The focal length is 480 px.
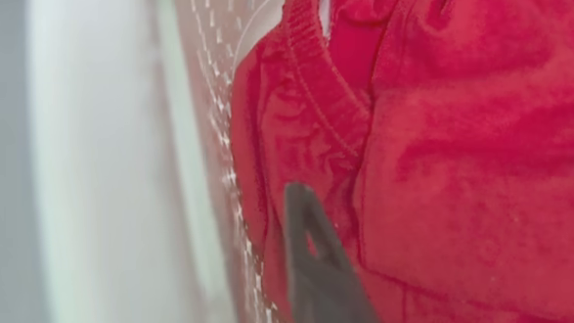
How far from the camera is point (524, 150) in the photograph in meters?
0.193

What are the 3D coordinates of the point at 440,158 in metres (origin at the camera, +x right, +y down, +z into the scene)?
(0.060, -0.002, 0.193)

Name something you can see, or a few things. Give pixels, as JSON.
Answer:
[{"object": "smooth white handle", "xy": [101, 223]}]

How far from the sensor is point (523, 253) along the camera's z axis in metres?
0.178

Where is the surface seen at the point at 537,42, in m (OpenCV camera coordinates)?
(0.104, -0.050, 0.205)

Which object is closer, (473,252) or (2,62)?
(473,252)

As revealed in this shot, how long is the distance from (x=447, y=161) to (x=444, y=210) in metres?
0.020

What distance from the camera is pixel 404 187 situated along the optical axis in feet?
0.623

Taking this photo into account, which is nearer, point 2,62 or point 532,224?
point 532,224

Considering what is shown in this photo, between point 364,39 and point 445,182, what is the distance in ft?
0.270

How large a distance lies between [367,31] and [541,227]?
11.5 cm

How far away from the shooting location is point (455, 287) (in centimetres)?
18.1

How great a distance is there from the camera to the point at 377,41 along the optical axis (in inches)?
9.02

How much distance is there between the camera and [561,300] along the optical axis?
0.174 metres

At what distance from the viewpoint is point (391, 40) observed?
22.0 cm

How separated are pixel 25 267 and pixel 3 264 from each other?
18 mm

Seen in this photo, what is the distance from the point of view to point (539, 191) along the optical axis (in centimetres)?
18.3
